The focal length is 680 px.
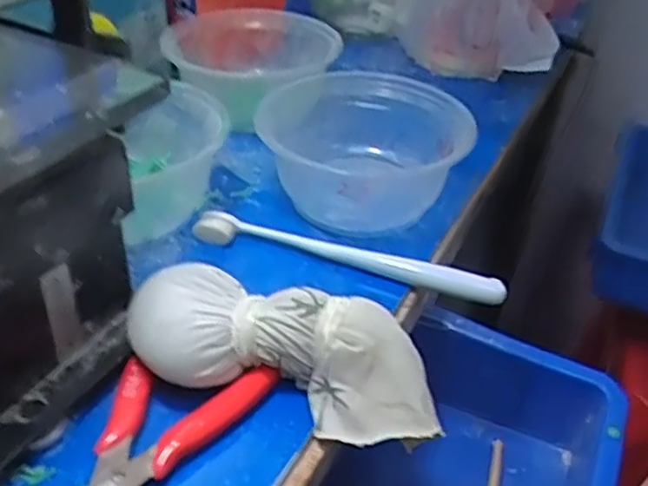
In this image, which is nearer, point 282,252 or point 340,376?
point 340,376

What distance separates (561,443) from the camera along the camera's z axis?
464 mm

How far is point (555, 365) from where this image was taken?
43.4 centimetres

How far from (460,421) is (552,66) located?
0.991 ft

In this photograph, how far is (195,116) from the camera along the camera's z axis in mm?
451

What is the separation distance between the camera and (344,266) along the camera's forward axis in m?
0.398

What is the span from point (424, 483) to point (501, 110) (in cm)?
33.7

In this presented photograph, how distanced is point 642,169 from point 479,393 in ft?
1.722

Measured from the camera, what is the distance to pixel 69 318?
30.7 centimetres

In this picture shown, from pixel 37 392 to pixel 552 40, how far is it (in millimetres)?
532

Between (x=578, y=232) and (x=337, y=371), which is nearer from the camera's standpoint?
(x=337, y=371)

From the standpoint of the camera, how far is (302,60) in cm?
56.8

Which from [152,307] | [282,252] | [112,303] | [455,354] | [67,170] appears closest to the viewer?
[67,170]

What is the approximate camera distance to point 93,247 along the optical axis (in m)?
0.303

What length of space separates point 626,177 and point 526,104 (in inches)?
12.78

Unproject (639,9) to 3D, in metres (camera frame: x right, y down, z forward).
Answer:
(0.270, -0.200, 0.581)

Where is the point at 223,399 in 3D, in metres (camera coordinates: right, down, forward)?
(-0.045, 0.071, 0.307)

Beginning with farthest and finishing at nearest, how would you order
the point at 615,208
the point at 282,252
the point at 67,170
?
the point at 615,208 → the point at 282,252 → the point at 67,170

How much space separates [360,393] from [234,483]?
67mm

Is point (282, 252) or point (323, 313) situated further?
point (282, 252)

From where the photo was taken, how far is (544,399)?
1.484 feet

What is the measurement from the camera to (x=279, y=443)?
302 mm

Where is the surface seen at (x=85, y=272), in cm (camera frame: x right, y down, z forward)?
(-10.7, 1.3, 30.5)
